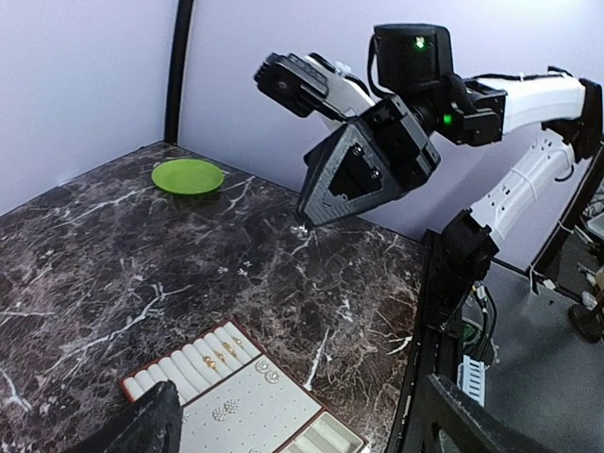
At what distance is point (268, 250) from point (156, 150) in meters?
0.44

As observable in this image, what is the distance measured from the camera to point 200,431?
0.820ft

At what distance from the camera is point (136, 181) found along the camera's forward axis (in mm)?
611

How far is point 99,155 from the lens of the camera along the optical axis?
2.145 ft

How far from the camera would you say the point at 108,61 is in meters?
0.56

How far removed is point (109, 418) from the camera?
0.25 m

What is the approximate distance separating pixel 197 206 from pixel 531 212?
0.70m

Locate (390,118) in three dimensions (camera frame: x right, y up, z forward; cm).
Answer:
(6.9, 7.8, 21.8)

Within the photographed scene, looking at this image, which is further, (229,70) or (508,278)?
(229,70)

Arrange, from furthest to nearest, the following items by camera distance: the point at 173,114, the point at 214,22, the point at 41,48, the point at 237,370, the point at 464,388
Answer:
the point at 173,114 → the point at 214,22 → the point at 41,48 → the point at 464,388 → the point at 237,370

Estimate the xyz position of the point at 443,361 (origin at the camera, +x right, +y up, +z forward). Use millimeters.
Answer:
(211, -190, 399)

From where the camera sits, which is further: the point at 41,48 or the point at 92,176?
the point at 92,176

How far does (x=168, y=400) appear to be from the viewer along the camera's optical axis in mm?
83

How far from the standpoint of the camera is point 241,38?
672mm

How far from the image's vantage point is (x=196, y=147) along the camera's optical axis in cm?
86.6

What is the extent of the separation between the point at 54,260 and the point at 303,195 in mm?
413

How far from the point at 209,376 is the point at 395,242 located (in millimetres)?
456
